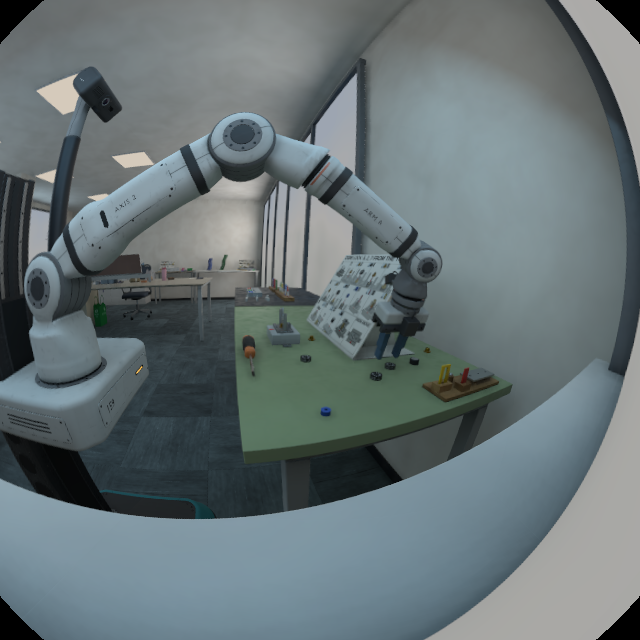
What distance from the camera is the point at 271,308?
1.214m

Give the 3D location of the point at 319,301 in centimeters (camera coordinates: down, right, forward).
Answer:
(-7.1, -0.2, 97.1)

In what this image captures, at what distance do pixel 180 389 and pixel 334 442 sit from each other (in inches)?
77.24

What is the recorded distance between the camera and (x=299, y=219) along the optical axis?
106.41 inches

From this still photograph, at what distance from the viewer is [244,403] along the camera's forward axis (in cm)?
38.7

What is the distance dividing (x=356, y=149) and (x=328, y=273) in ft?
3.030

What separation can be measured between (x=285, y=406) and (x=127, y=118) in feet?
10.835

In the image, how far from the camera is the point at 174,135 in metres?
2.243

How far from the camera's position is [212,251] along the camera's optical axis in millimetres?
6110

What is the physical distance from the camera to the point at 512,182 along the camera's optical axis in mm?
508

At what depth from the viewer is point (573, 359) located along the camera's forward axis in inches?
15.25

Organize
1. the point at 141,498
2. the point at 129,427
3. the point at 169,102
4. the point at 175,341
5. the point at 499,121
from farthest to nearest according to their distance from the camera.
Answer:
the point at 175,341 → the point at 169,102 → the point at 129,427 → the point at 141,498 → the point at 499,121

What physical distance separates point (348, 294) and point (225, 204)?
21.189 ft

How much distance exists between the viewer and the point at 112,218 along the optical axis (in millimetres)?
262

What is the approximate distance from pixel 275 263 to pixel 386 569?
442.4cm

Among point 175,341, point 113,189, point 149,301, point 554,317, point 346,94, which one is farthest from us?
point 149,301

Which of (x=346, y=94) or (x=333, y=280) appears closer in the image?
(x=333, y=280)

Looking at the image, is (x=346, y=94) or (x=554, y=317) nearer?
(x=554, y=317)

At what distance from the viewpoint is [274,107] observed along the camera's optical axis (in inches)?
76.76

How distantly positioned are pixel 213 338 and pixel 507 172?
342.4cm

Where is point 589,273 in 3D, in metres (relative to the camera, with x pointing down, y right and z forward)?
(-0.106, 0.617, 0.340)

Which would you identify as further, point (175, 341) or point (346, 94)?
point (175, 341)

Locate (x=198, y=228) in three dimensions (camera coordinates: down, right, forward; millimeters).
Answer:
(-2389, -3172, 5842)
